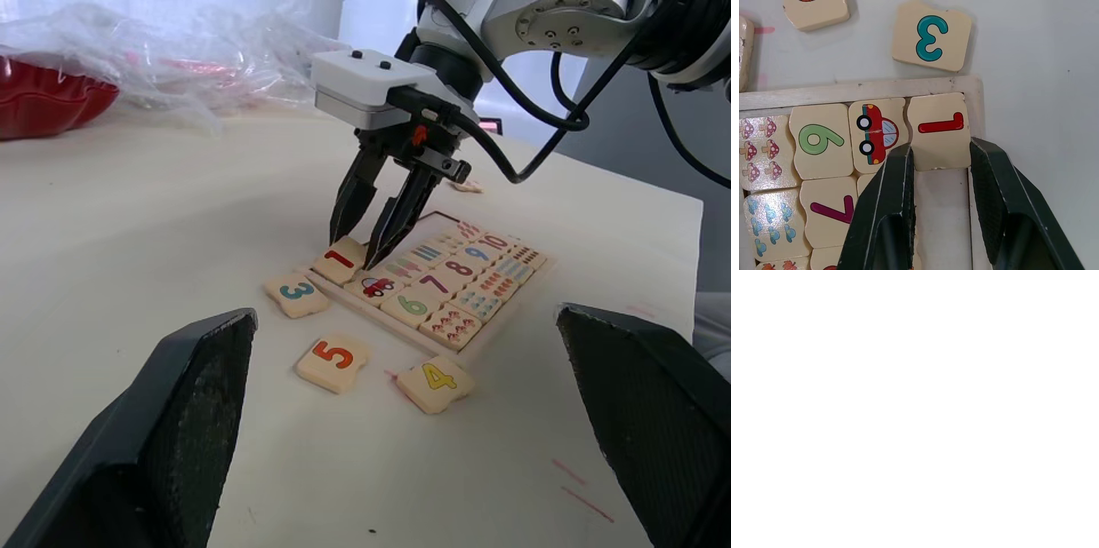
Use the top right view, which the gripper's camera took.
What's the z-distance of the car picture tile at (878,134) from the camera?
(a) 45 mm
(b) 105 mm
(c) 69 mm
(b) 105 mm
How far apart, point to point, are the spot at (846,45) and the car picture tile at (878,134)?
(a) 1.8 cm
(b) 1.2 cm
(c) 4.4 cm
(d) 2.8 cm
(c) 4.4 cm
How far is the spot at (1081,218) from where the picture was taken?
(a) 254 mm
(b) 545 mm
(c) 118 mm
(c) 118 mm
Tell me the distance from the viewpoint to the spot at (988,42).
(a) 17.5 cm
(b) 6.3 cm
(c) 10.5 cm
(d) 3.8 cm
(c) 10.5 cm
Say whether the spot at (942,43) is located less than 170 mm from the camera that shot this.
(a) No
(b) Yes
(b) Yes
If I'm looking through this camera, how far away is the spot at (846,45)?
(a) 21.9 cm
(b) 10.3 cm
(b) 10.3 cm
